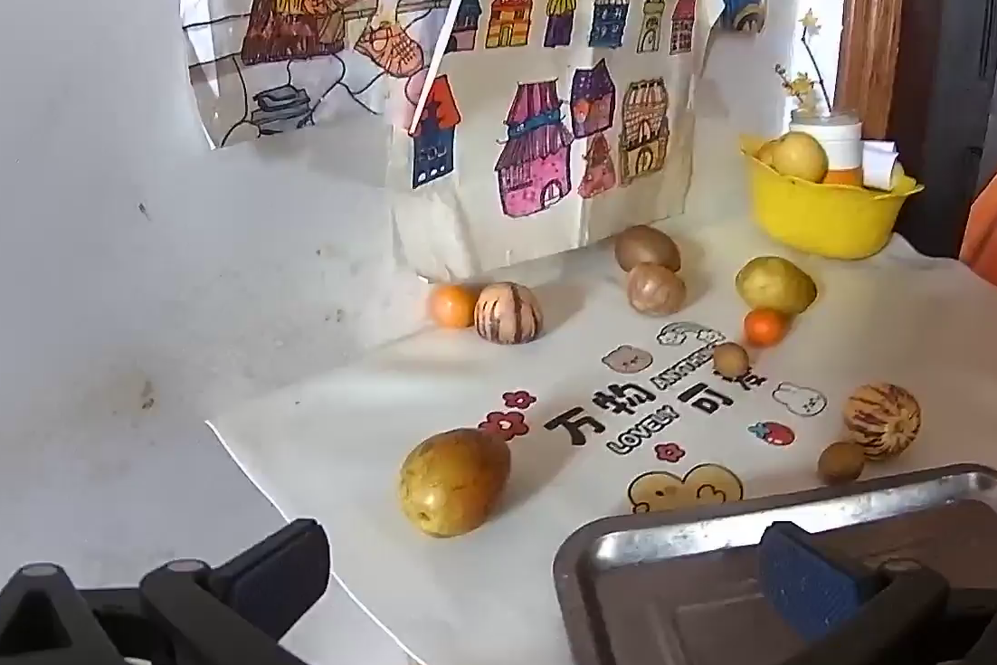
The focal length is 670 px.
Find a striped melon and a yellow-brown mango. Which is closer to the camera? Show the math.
Striped melon: pixel (883, 422), depth ≈ 39.0 cm
Yellow-brown mango: pixel (453, 480), depth ≈ 32.5 cm
Depths: 32.5 < 39.0
Answer: yellow-brown mango
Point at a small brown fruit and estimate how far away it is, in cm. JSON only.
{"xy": [840, 462], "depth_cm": 38.5}
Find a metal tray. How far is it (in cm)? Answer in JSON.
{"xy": [628, 542], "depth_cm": 32.7}
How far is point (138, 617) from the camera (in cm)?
7.9
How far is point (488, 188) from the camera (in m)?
0.52
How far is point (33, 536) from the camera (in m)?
0.35
